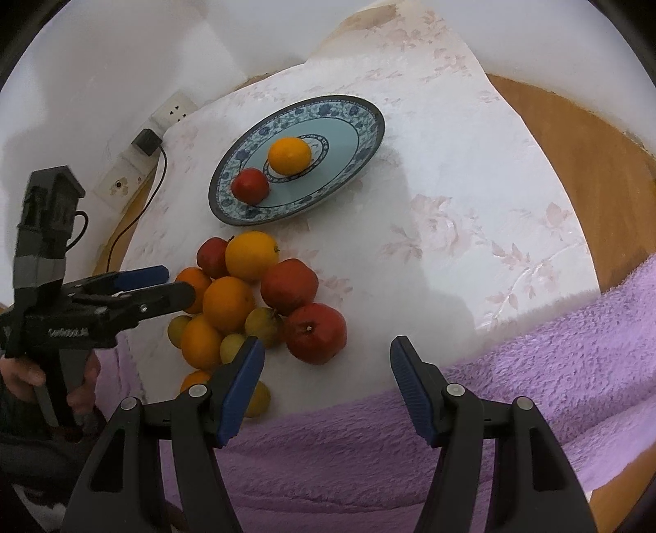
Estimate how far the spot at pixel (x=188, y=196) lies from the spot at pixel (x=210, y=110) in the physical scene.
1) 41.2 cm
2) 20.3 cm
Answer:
2
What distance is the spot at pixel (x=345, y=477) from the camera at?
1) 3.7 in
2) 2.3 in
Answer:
1
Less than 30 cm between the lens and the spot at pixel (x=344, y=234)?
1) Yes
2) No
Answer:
1
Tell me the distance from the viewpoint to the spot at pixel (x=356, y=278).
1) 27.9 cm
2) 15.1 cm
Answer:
2
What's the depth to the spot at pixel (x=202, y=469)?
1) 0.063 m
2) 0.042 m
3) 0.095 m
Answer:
2
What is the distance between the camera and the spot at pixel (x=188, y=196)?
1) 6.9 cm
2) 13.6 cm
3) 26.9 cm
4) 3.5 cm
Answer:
3
